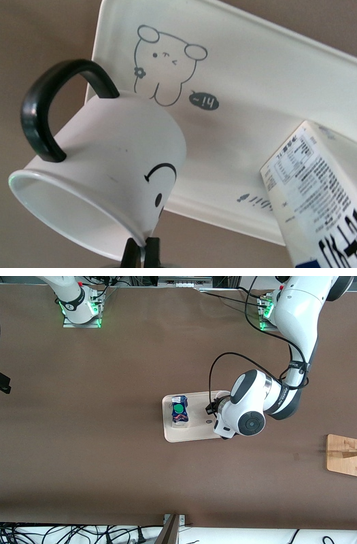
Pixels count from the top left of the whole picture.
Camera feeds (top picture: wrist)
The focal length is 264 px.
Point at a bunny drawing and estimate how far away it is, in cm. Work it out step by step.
Location: (162, 64)
Edge pixels: (133, 56), (189, 78)
Size in the image = √((189 - 133)² + (78 - 56)²) = 60 px
True size ≈ 5.1 cm
Depth = focal length × true size / size in the image = 264 × 5.1 / 60 = 22.4 cm
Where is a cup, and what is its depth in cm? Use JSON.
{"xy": [100, 181], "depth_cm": 13.5}
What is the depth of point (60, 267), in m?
0.447
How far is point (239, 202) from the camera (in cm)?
30.9
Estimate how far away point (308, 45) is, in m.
0.202
